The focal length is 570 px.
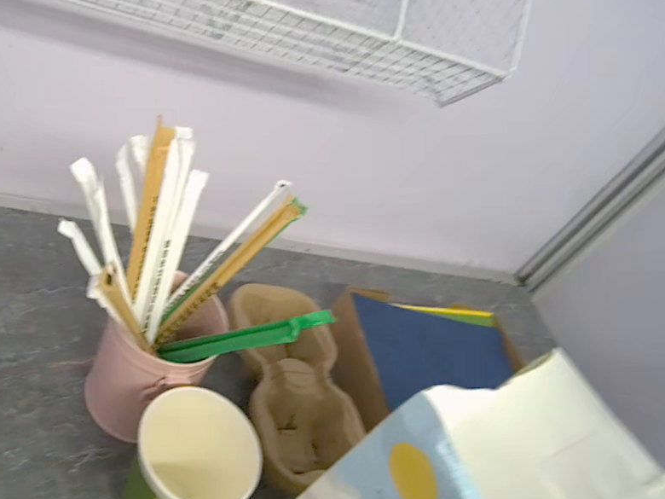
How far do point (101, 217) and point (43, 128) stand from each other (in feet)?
0.87

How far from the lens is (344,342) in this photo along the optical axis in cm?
63.3

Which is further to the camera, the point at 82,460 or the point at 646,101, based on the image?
the point at 646,101

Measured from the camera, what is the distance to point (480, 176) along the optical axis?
85.4 centimetres

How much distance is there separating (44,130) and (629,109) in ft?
2.30

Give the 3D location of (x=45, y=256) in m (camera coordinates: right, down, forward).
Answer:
(-0.295, 0.003, 0.548)

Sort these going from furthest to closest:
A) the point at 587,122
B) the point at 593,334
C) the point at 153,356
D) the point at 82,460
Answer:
the point at 593,334 → the point at 587,122 → the point at 82,460 → the point at 153,356

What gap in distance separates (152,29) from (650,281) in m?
0.70

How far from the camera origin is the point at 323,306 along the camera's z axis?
0.71m

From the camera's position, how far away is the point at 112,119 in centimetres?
59.5

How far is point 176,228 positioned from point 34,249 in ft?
0.71

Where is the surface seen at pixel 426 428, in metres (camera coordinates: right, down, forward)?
(0.038, 0.074, 0.264)

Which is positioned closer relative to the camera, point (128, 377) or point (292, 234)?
point (128, 377)

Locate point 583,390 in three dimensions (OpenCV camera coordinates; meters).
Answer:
(0.116, 0.068, 0.324)

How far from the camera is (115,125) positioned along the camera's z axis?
0.60 metres

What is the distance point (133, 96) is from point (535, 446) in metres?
0.48

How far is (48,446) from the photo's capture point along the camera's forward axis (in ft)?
1.36

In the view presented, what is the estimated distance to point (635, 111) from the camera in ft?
2.86

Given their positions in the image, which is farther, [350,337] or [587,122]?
[587,122]

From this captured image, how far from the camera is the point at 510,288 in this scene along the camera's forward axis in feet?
3.15

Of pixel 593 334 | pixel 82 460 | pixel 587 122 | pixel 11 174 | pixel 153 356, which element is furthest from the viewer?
pixel 593 334

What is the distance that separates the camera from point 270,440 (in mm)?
475

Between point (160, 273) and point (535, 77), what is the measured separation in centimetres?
51.8
